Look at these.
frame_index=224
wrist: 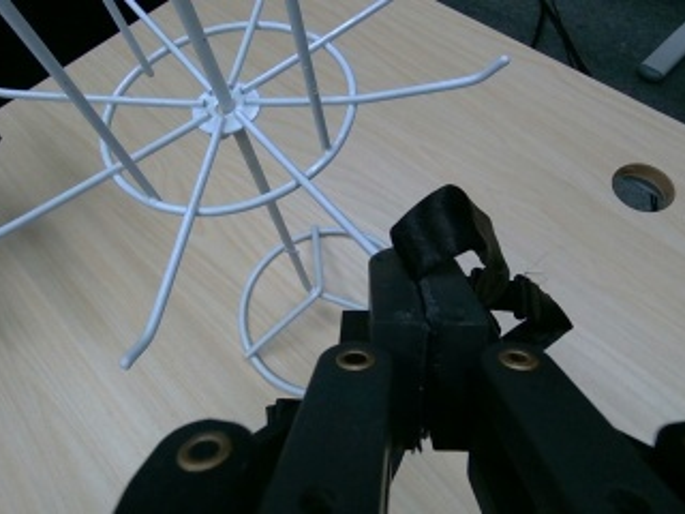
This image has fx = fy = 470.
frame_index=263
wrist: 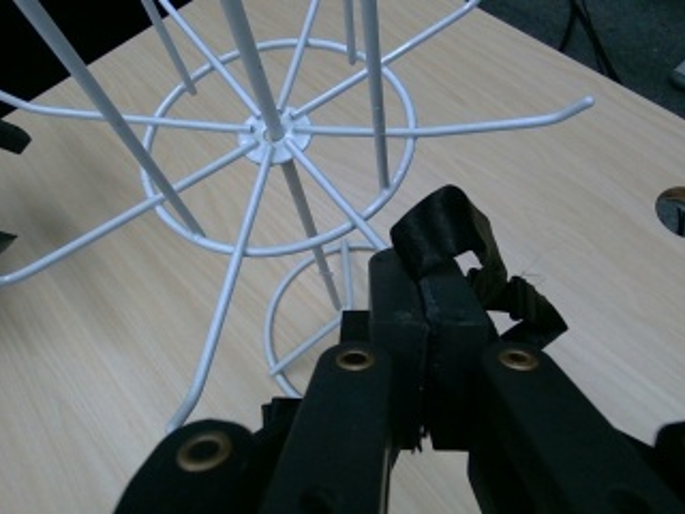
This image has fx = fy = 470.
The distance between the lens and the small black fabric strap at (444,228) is 9.4 centimetres.
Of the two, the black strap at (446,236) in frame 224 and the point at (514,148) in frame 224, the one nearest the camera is the black strap at (446,236) in frame 224.
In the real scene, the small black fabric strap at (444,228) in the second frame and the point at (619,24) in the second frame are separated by 159.8 centimetres, point to point.
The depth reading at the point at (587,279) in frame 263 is 33.8 centimetres.
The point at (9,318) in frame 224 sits 39.2 centimetres from the camera.
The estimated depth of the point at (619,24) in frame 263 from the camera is 130.7 centimetres.
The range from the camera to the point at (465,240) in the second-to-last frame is 9.4 centimetres.
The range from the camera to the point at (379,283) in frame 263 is 9.6 centimetres.
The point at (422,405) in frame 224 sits 8.3 centimetres from the camera.
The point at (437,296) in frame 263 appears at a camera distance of 8.6 centimetres.
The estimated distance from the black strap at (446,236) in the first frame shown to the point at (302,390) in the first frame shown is 25.8 centimetres.
